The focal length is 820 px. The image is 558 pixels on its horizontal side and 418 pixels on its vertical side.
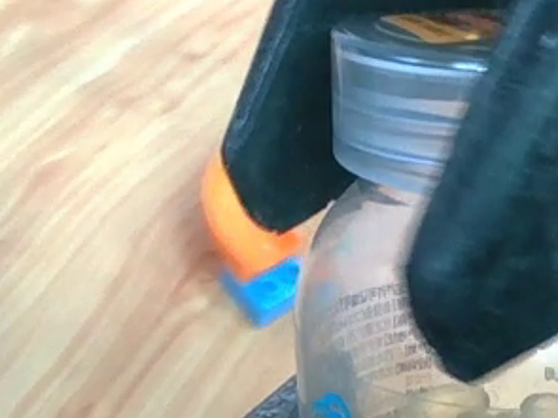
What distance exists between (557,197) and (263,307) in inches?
13.68

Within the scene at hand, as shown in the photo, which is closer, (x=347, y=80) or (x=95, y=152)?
(x=347, y=80)

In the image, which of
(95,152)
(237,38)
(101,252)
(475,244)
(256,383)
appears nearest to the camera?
(475,244)

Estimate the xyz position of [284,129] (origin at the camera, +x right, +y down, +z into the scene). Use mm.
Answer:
(1, -10, 104)

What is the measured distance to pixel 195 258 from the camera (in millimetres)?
434

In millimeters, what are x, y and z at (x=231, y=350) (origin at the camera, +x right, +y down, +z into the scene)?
(-21, 68, 408)

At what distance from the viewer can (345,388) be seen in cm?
9.3

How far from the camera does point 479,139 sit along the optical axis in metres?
0.064

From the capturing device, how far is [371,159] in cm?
9.1

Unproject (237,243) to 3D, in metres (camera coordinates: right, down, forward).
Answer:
(-0.017, 0.016, 0.400)

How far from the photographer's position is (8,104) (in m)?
0.470

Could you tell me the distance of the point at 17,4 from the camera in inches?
20.03

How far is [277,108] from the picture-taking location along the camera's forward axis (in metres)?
0.102

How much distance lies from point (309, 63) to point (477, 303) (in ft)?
0.159

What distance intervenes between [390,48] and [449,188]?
2.5cm

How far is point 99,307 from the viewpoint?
0.413 meters

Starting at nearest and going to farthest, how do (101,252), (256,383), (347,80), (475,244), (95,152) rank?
(475,244)
(347,80)
(256,383)
(101,252)
(95,152)

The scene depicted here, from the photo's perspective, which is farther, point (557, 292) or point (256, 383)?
point (256, 383)

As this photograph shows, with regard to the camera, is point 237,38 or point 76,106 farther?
point 237,38

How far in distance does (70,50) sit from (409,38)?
1.413 feet

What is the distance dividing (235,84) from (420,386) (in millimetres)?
427

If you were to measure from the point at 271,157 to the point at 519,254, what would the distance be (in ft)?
0.156

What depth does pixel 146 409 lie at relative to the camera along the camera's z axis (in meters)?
0.387
